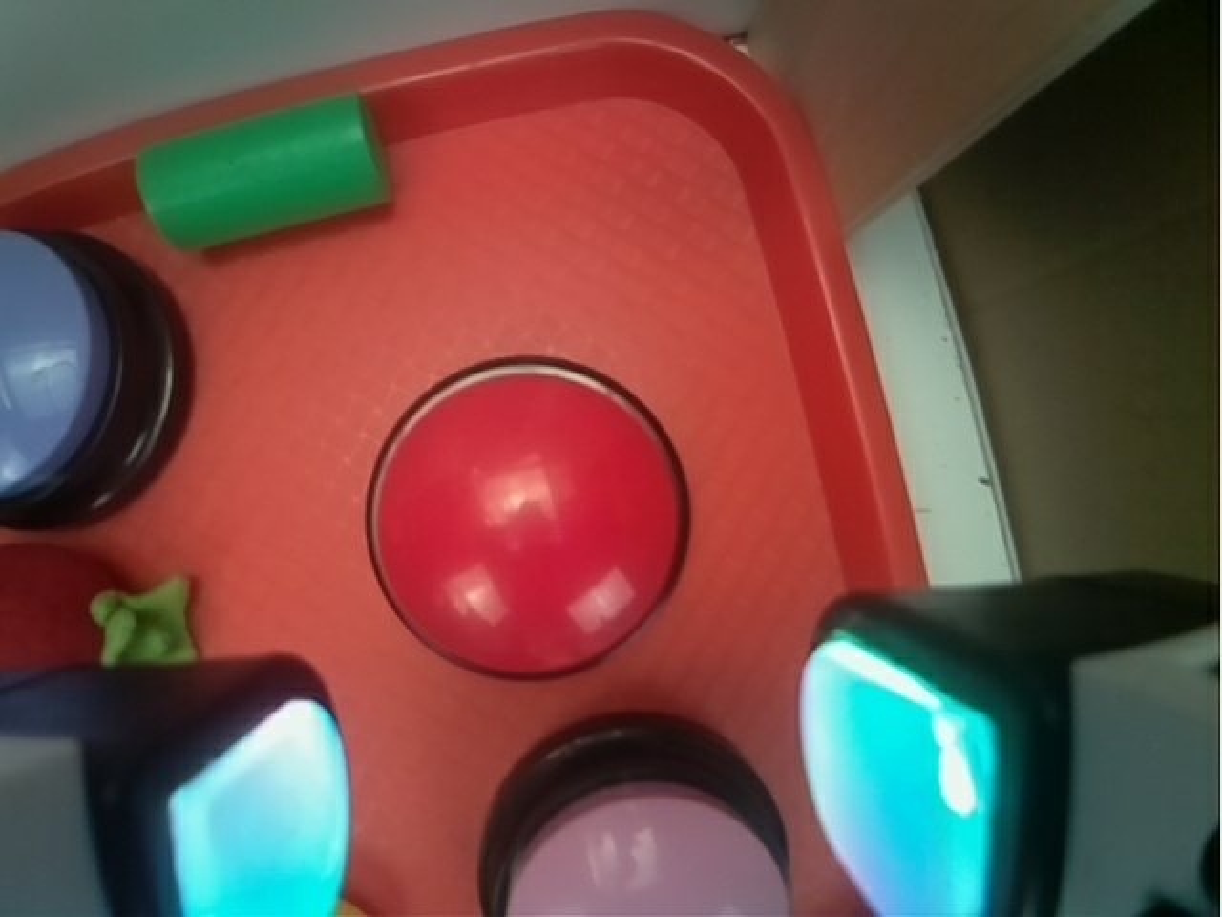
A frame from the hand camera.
Prompt: Any idea how wide the red button is?
Response: 7.6 cm

Prompt: closer to camera: the red button or the red tray?
Response: the red button

